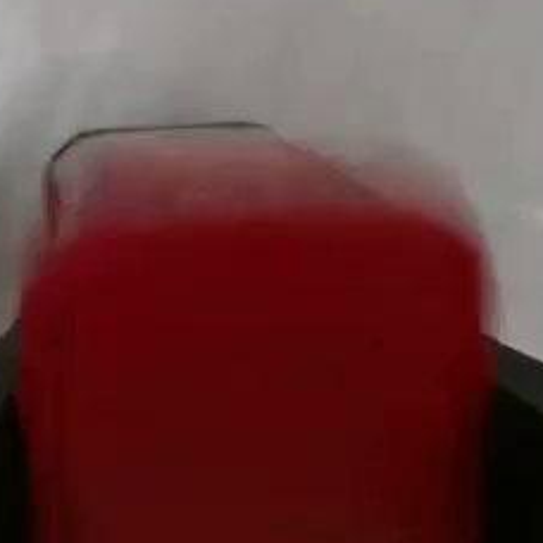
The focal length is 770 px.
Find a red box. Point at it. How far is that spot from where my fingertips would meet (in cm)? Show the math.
Where the fingertips would meet: at (233, 351), depth ~ 11.0 cm
Red box: at (253, 403), depth ~ 7.3 cm
Ahead = object depth - fingertip depth = 7.3 - 11.0 = -3.7 cm
Right of the fingertips ~ -0.1 cm
Down from the fingertips ~ -0.1 cm
Straight-line distance = sqrt(ahead**2 + right**2 + down**2) = sqrt((-3.7)**2 + (-0.1)**2 + (-0.1)**2) = 3.7 cm
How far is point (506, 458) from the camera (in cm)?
7.8
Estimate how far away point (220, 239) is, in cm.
7.0
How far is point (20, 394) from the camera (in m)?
0.078
